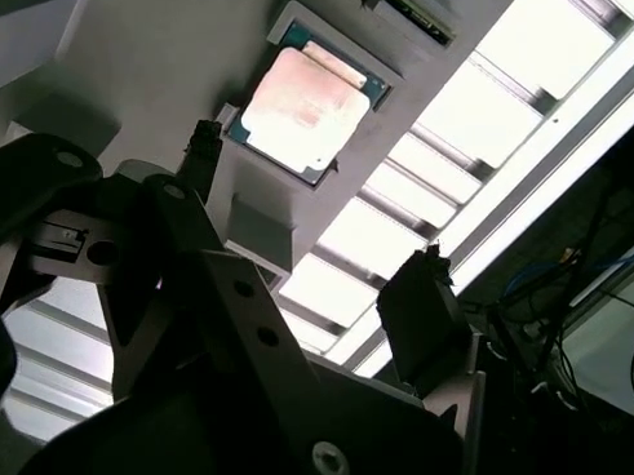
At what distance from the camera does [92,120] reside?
22.0 centimetres

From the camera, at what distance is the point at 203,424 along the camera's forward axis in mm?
69

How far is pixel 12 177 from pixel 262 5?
14.5cm

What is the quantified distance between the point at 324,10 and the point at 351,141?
56 millimetres

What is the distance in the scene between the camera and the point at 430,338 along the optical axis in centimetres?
12.9

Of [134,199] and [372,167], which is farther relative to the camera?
[372,167]

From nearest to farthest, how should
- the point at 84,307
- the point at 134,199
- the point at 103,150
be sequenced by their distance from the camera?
the point at 134,199
the point at 103,150
the point at 84,307

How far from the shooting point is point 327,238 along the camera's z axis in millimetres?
270

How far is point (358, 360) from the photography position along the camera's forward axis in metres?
0.314

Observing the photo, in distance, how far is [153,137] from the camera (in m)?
0.228

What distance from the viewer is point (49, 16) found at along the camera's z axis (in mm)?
174

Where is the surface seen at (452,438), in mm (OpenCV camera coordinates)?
(23, 34, 88)

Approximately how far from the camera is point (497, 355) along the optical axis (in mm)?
119

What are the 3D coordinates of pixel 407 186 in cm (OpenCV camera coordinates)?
(4.4, -2.5, 25.6)

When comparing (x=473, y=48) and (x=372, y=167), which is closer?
(x=473, y=48)

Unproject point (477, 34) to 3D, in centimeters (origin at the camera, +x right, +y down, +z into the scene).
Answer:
(6.4, -8.2, 21.3)

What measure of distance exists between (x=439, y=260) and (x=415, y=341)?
0.027 meters

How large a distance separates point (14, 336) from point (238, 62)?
21.4cm

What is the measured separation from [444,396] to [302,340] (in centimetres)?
20.0

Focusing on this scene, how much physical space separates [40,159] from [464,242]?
0.728 feet

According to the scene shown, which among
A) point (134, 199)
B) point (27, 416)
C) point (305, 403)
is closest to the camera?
point (305, 403)

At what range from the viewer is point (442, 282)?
14.1 centimetres

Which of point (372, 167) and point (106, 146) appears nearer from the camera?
point (106, 146)
